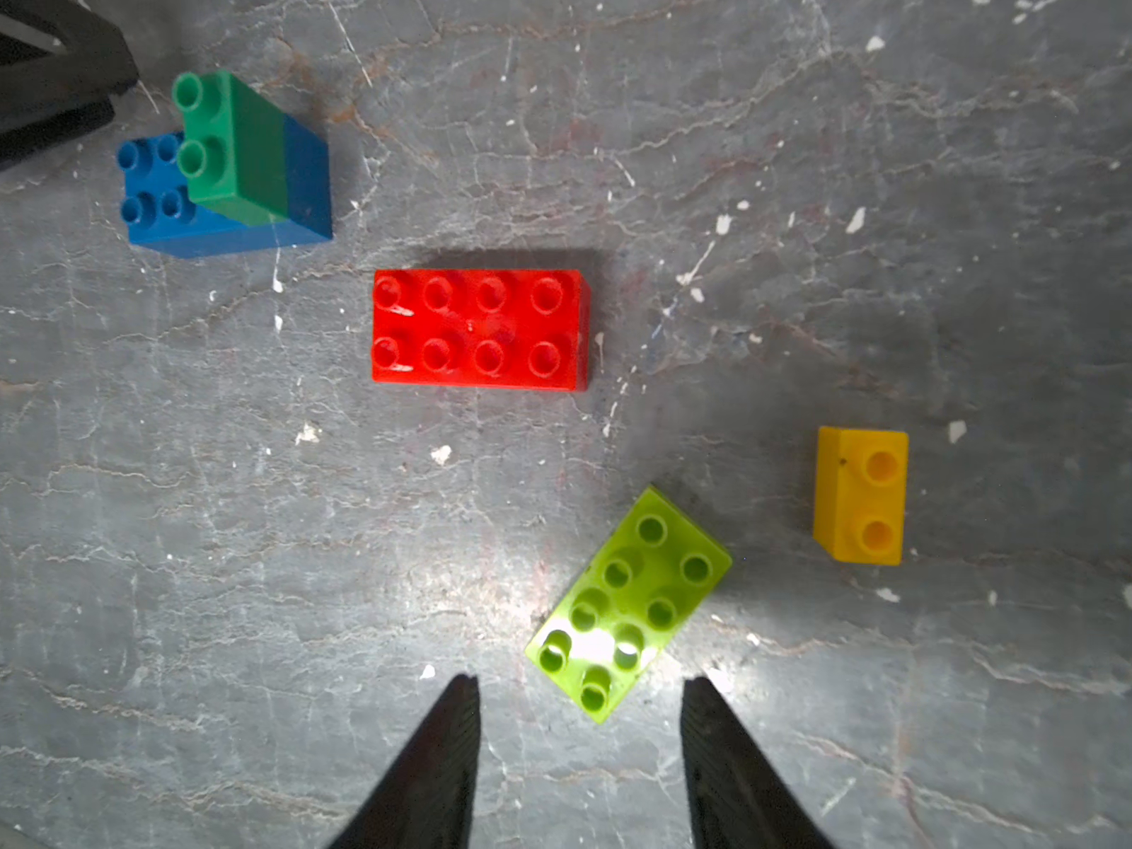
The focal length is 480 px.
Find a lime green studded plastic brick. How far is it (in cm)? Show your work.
Pixel: (661, 564)
Opposite edges: (559, 687), (692, 522)
Span in the image = sqrt((692 - 559)^2 + (687 - 522)^2) = 212 px
Physical span: about 6.1 cm
Distance from the camera = focal length * physical span / span in the image = 480 * 6.1 / 212 = 13.8 cm
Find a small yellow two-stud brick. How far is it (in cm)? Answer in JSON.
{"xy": [863, 458], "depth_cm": 11.5}
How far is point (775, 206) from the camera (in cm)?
13.6
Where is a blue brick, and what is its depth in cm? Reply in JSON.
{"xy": [180, 228], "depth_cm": 14.6}
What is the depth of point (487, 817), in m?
0.160
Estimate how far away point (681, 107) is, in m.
0.139
